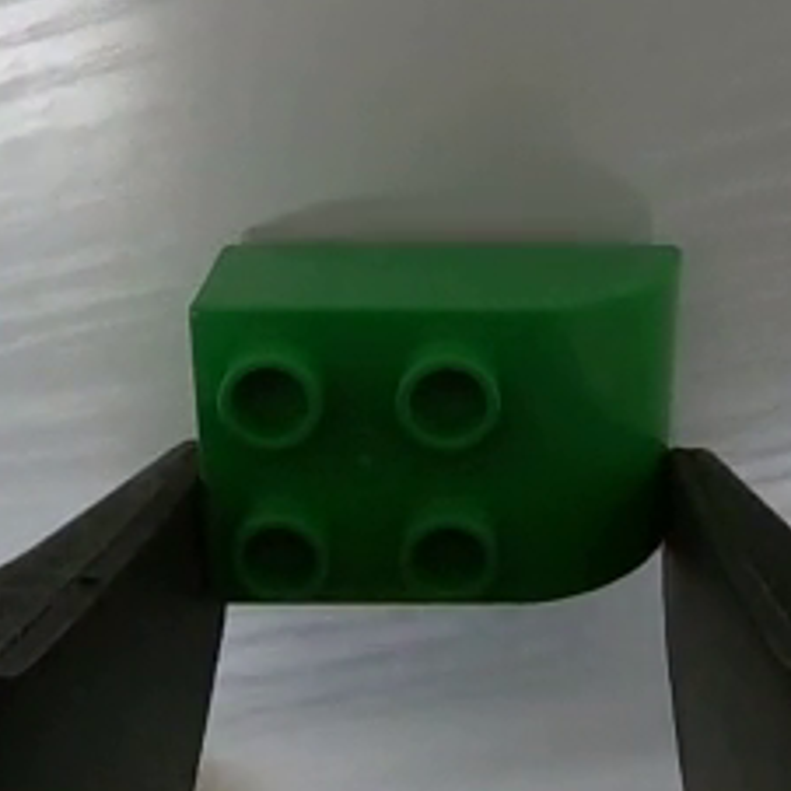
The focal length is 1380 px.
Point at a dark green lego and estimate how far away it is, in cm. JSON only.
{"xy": [432, 418], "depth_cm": 12.3}
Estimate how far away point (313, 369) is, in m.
0.122
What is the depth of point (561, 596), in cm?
13.1
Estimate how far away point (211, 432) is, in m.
0.125
